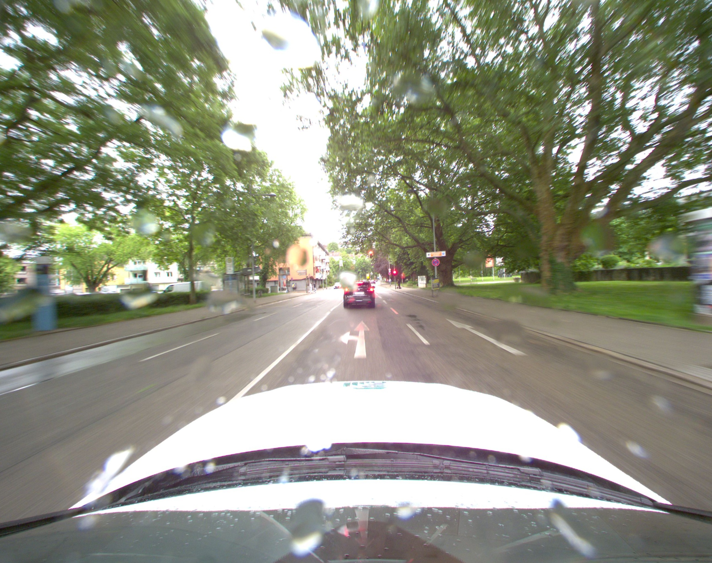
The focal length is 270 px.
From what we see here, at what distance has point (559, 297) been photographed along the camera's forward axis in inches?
501

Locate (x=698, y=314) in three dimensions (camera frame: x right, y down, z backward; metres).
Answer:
(8.52, 0.85, -6.73)

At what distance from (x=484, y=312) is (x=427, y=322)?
11.2 ft

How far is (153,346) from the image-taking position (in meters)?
7.42

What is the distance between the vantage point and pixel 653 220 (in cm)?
1734

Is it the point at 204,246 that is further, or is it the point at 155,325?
the point at 204,246

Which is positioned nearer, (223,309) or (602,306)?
(602,306)

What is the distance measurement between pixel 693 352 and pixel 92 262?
5632 cm

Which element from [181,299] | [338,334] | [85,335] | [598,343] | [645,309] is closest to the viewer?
[598,343]

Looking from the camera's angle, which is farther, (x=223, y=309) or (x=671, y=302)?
(x=223, y=309)

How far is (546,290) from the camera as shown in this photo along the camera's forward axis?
552 inches

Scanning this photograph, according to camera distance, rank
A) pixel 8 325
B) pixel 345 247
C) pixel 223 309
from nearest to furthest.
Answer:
1. pixel 8 325
2. pixel 223 309
3. pixel 345 247

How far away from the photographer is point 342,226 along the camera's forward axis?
33325mm

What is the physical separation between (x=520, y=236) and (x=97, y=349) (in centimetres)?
2734

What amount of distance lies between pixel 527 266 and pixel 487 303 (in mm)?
20298

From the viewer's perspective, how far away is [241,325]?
10452 millimetres

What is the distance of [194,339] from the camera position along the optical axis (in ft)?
26.8

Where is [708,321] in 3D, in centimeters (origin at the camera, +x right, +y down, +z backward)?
(848, 101, -650)

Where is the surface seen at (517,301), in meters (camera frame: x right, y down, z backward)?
(8.01, 1.11, -13.65)

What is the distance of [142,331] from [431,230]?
3254 centimetres

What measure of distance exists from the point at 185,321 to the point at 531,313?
49.1 feet

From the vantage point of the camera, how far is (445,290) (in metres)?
26.8

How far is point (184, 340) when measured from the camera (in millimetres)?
8127
